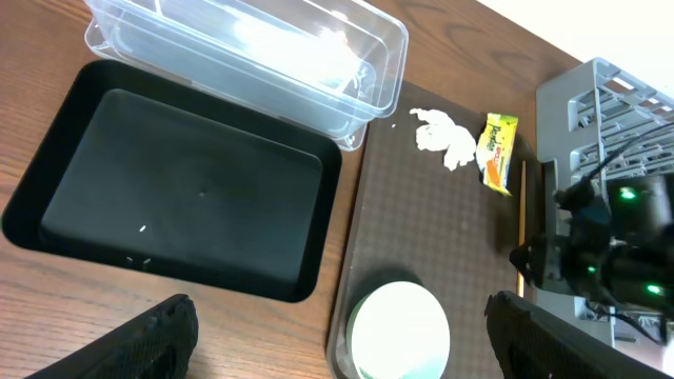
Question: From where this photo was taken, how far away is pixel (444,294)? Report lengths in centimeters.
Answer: 44.5 cm

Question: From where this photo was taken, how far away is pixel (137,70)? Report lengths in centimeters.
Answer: 34.1 cm

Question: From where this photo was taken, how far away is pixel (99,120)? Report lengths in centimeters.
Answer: 34.5 cm

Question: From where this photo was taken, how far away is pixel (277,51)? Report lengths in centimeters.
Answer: 44.2 cm

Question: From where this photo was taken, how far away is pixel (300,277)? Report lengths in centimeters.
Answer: 37.8 cm

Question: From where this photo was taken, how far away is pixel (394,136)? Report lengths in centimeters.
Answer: 47.5 cm

